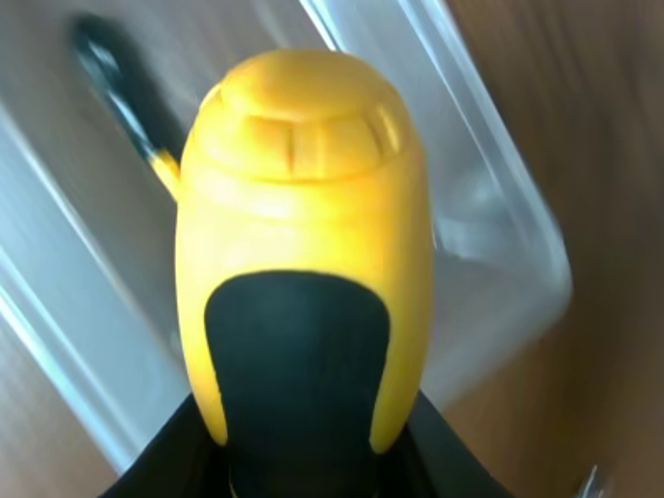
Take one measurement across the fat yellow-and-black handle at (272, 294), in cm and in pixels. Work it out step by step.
Physical span ≈ 3.3 cm
Edge pixels: (179, 318), (430, 254)
Span in pixels = √((430 − 179)² + (318 − 254)²) = 259 px
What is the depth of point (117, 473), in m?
0.289
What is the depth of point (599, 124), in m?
0.323
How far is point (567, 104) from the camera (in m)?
0.318
